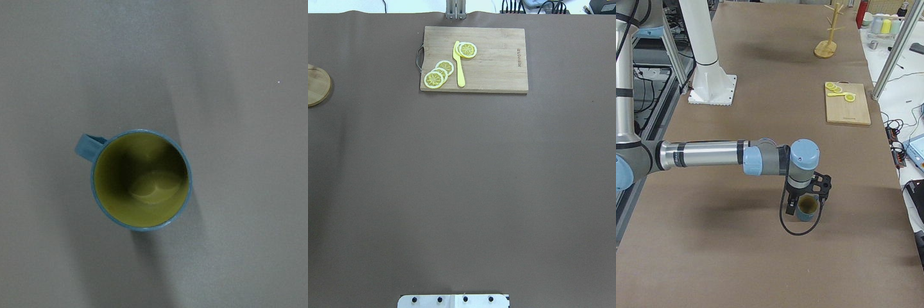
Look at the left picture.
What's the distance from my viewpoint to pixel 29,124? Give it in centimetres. approximately 34.9 centimetres
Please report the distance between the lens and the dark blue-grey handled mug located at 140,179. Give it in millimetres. approximately 338 millimetres
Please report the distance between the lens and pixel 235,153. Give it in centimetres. approximately 33.0 centimetres
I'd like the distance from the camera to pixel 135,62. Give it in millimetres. approximately 337 millimetres
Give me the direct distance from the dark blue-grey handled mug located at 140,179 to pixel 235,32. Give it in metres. approximately 0.196 metres
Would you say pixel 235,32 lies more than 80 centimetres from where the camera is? no
